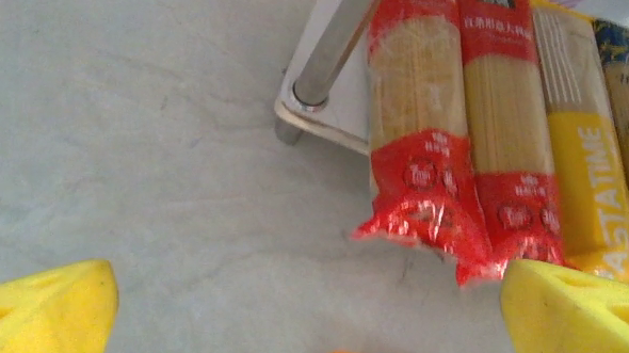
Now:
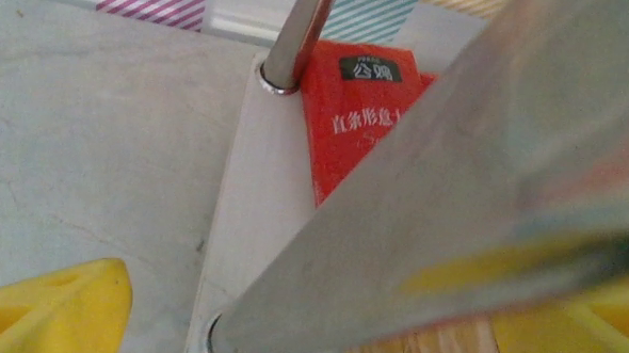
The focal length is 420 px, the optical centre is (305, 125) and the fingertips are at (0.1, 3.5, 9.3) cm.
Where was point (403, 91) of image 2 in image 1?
out of view
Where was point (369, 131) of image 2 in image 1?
out of view
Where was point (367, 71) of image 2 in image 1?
out of view
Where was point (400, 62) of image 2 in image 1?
out of view
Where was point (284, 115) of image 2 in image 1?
out of view
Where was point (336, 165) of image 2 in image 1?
[384, 13]
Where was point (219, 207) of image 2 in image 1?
[300, 41]
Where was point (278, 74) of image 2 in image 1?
out of view
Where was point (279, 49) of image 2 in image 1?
out of view
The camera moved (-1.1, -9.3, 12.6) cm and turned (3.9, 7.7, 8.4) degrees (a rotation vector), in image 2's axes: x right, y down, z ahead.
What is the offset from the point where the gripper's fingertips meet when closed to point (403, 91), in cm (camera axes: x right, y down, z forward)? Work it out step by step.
Match in image 1: out of view, so can't triangulate
Depth by eye ≈ 25.2 cm
Right of the camera = (x − centre x) × depth ÷ focal length = (403 − 305) × 25.2 ÷ 420 = 5.9 cm
Down from the camera = (y − centre y) × depth ÷ focal length = (91 − 125) × 25.2 ÷ 420 = -2.0 cm
From the fingertips = (right, down, depth) − fingertips = (5.9, -2.0, 25.2) − (0.1, 3.5, 9.3) = (5.8, -5.5, 15.9) cm
Between the fingers? no
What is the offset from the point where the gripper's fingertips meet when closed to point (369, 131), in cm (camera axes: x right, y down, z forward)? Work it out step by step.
Match in image 1: out of view, so can't triangulate
Depth by eye ≈ 22.8 cm
Right of the camera = (x − centre x) × depth ÷ focal length = (369 − 305) × 22.8 ÷ 420 = 3.5 cm
Down from the camera = (y − centre y) × depth ÷ focal length = (131 − 125) × 22.8 ÷ 420 = 0.3 cm
From the fingertips = (right, down, depth) − fingertips = (3.5, 0.3, 22.8) − (0.1, 3.5, 9.3) = (3.4, -3.2, 13.5) cm
Between the fingers? no
